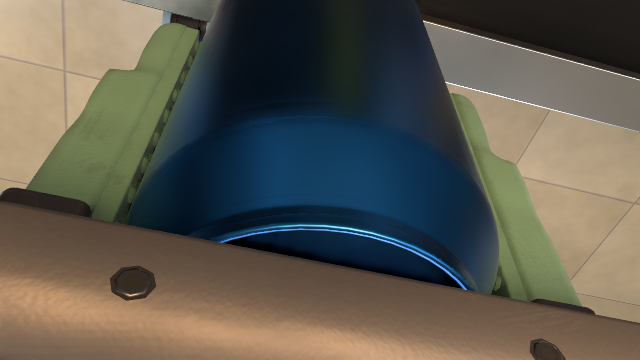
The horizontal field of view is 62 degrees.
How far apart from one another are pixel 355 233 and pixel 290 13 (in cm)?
5.7

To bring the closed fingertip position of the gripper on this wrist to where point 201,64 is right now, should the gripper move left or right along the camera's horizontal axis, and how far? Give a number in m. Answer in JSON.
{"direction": "left", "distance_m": 0.022}

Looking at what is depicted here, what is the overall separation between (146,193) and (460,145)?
0.051 m

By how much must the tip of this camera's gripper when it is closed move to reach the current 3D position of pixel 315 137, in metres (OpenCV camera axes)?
(0.001, 0.019, -0.077)

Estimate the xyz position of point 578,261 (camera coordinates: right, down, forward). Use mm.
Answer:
(931, 293, 1934)

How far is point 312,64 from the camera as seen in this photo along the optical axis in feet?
0.289

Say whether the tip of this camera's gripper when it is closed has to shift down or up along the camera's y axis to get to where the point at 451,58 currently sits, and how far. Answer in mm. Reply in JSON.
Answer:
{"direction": "up", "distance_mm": 81}

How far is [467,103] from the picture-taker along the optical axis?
0.146 meters

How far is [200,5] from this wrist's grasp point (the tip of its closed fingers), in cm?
32.6

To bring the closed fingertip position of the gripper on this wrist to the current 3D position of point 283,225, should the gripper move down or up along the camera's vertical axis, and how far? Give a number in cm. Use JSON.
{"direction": "down", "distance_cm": 3.0}

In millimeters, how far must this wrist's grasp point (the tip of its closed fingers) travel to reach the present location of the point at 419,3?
336

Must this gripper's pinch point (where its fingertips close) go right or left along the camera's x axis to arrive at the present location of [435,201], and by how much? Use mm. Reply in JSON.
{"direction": "right", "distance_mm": 18}

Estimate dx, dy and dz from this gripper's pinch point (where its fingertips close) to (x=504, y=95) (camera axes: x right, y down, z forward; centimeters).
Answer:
(16.9, -5.2, 33.7)

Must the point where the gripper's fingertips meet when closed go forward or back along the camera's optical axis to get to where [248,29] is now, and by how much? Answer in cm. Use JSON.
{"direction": "back", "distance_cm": 4.5}

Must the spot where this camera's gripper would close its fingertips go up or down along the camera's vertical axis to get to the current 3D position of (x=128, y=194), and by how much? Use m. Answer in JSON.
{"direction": "down", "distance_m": 0.027}

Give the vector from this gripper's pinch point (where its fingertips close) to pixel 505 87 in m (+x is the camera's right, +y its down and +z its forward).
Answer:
(0.168, -0.058, 0.332)

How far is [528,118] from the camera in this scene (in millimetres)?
1566

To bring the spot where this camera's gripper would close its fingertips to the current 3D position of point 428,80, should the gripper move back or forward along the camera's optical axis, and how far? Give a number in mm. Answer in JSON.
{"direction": "back", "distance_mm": 50}

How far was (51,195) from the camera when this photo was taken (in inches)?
3.06

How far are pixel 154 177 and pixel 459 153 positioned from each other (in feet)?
0.157
